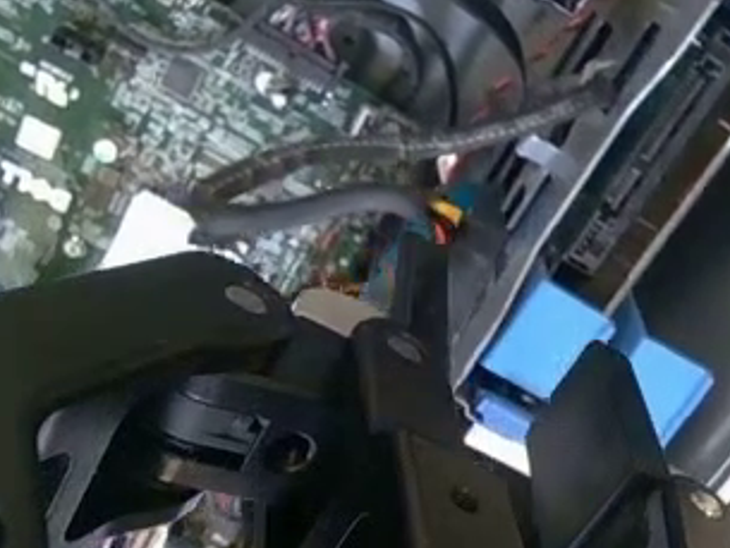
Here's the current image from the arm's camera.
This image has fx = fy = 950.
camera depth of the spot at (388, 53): 13.5 inches
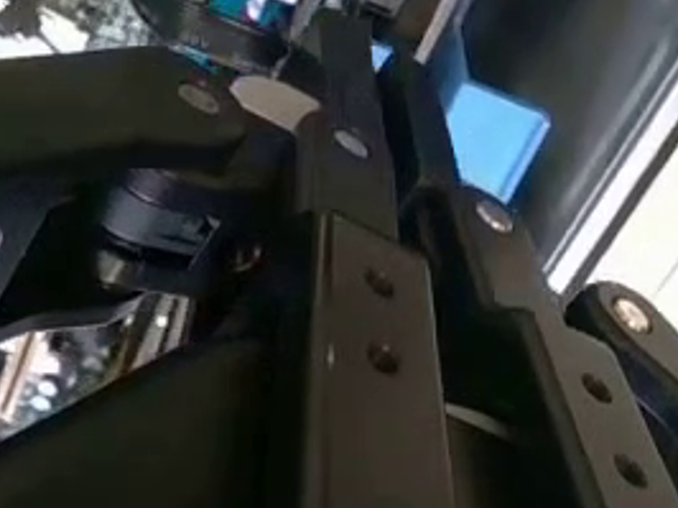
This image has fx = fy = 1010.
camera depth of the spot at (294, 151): 4.6 inches
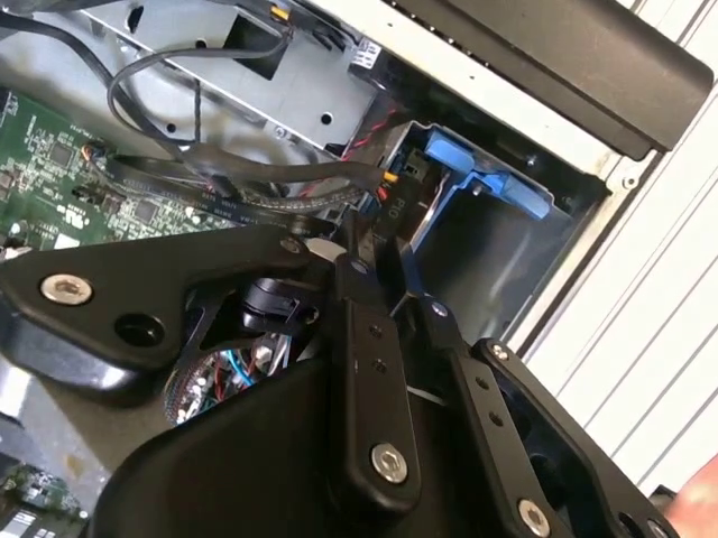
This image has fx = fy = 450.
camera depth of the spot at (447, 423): 3.5 inches
